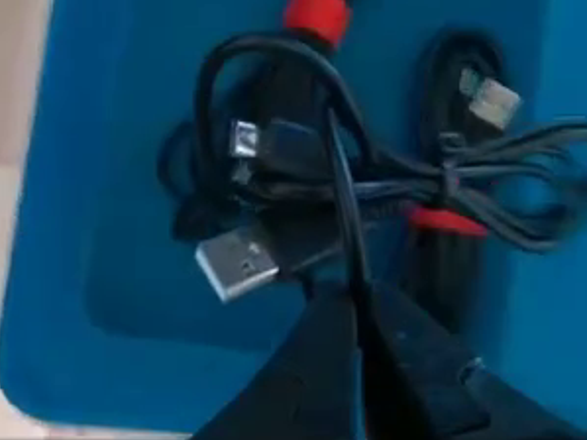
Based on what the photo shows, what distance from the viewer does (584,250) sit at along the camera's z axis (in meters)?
0.21

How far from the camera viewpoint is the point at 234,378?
21.7 cm

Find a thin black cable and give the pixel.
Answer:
[342, 164]

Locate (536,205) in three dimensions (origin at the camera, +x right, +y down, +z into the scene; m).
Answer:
(0.077, -0.005, 0.202)

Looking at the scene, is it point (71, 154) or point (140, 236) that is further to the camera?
point (140, 236)

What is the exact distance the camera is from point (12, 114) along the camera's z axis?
225mm

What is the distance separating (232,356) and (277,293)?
1.10 inches

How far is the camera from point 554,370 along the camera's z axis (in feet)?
0.69

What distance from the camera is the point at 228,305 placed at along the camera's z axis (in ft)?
0.78

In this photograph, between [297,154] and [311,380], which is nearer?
[311,380]

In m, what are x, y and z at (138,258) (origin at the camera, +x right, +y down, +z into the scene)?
(-0.056, 0.014, 0.233)

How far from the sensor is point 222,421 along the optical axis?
0.06m

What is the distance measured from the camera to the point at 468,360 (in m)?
0.08

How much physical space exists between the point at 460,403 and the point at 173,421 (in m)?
0.13

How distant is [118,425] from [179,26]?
0.14 meters

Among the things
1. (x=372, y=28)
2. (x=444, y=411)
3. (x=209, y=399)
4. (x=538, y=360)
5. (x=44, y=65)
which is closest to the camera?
(x=444, y=411)

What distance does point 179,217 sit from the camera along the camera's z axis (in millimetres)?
205

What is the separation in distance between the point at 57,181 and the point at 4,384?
0.212 feet
